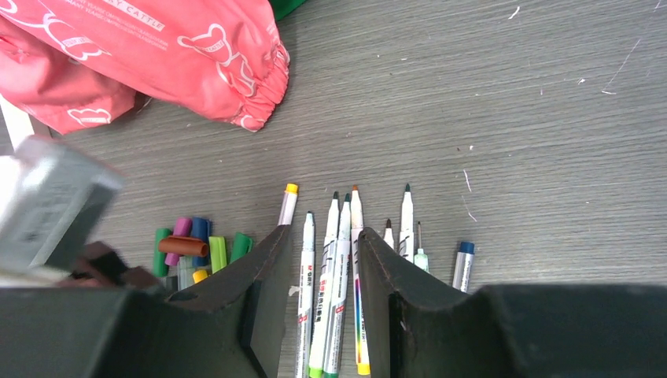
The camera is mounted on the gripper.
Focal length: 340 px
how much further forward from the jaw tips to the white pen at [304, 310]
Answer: That'd be 0.012m.
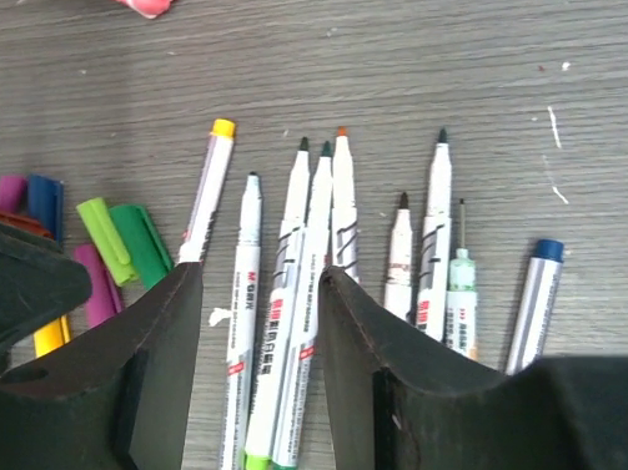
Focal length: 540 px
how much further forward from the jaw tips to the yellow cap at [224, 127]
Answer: That'd be 0.090m.
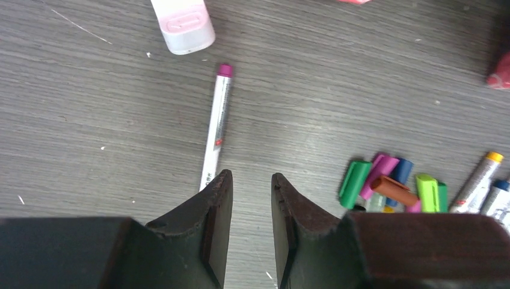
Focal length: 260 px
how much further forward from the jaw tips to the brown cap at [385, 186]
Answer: That'd be 0.021m.
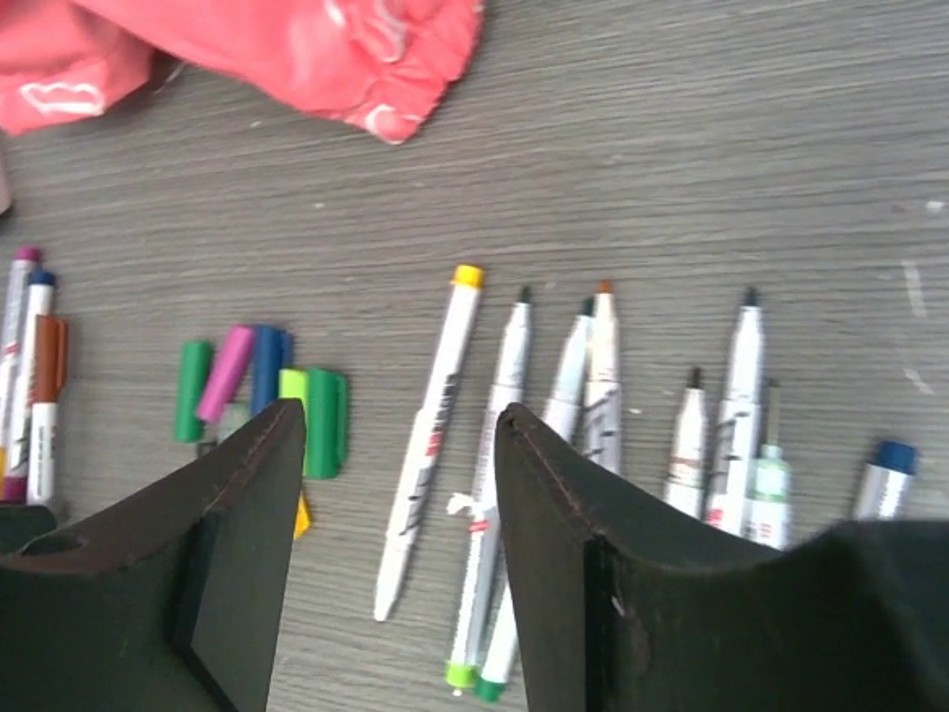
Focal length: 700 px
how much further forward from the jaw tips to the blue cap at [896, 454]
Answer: That'd be 0.013m.
